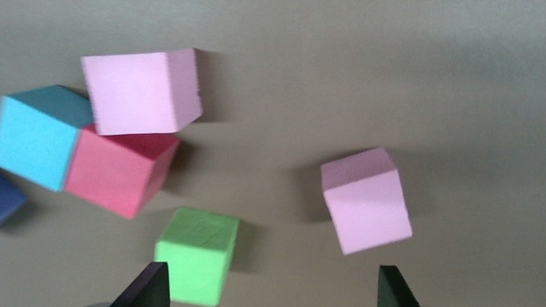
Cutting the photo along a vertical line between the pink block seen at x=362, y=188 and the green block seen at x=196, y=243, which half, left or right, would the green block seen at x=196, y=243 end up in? left
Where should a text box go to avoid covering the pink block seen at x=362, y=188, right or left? left
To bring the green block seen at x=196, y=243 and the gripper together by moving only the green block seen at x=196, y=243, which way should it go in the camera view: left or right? right
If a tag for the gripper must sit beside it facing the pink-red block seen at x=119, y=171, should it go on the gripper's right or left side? left
